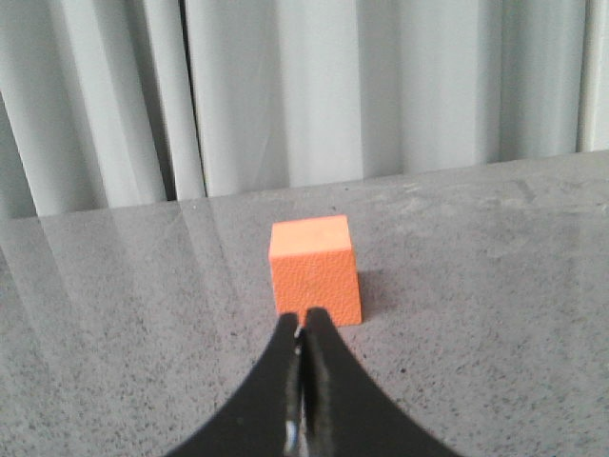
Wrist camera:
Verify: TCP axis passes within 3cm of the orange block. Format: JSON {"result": false}
